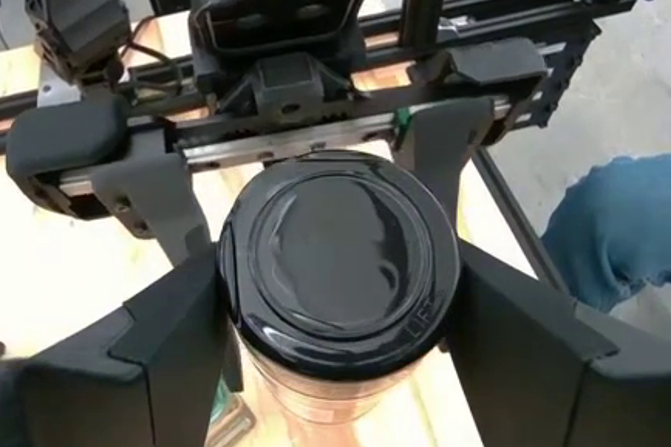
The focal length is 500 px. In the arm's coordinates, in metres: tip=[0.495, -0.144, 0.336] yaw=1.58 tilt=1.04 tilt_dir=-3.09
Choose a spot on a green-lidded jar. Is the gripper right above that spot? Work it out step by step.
Green-lidded jar: pixel (229, 421)
Going straight down, the gripper lands at: (334, 268)
Error right in the picture ≈ -0.083 m
Error up in the picture ≈ 0.049 m (measured in the arm's xy plane; from this camera angle, the point appears below the landing spot)
Picture right, in the arm's axes = (cos(yaw), sin(yaw)) = (cos(1.58), sin(1.58)) = (-0.009, 1.000)
Picture up, in the arm's axes = (-sin(yaw), cos(yaw)) = (-1.000, -0.009)
Move = error right * picture right + error up * picture up = -0.083 * (-0.009, 1.000) + 0.049 * (-1.000, -0.009) = (-0.048, -0.083) m
Goal = tip + move = (0.495, -0.144) + (-0.048, -0.083) = (0.447, -0.227) m
Length of the move = sqrt((-0.048)^2 + (-0.083)^2) = 0.096 m
Lined up (within 0.02 m)? 0.096 >= 0.02, so no
